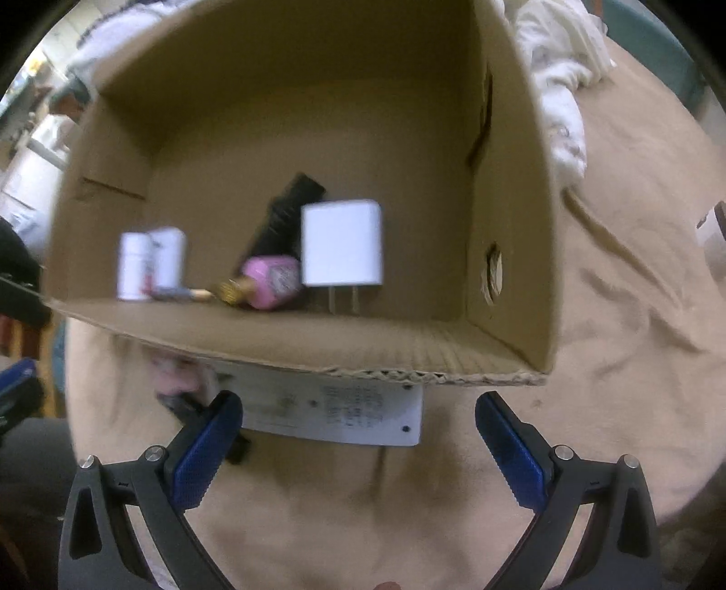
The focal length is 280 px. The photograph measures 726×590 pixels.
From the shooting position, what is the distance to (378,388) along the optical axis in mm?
121

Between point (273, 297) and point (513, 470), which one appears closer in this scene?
point (513, 470)

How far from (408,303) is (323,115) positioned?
14.1 cm

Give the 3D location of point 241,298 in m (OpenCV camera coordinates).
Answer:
(-0.053, -0.007, 0.115)

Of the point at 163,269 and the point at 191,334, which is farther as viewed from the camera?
the point at 163,269

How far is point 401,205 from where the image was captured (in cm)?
14.9

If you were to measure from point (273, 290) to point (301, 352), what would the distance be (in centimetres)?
6.4

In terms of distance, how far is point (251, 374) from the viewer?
5.25 inches

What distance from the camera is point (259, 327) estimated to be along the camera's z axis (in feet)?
0.344

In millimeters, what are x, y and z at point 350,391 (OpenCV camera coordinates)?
(-5, 35, 123)

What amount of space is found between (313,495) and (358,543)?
40 mm

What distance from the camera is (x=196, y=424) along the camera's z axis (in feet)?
0.258

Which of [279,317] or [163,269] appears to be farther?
[163,269]

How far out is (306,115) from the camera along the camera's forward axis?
158 mm

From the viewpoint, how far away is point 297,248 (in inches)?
6.00

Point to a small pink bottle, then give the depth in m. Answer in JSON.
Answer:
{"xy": [272, 282], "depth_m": 0.129}

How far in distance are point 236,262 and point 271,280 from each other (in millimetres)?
58

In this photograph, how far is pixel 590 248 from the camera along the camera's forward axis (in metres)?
0.137

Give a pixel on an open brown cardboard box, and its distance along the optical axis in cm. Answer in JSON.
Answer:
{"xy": [291, 114], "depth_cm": 16.0}

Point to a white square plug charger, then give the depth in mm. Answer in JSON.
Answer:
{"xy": [341, 249], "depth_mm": 134}
